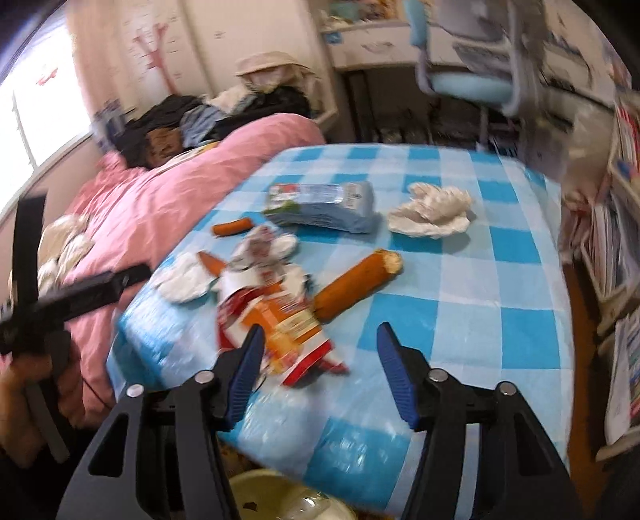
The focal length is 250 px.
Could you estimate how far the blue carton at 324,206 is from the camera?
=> approximately 24.4 cm
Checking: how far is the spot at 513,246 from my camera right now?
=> approximately 19.7 cm
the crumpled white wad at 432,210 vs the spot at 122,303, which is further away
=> the spot at 122,303
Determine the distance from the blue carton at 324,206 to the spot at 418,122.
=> approximately 132.6 cm
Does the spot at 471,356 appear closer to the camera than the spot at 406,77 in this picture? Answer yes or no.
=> yes
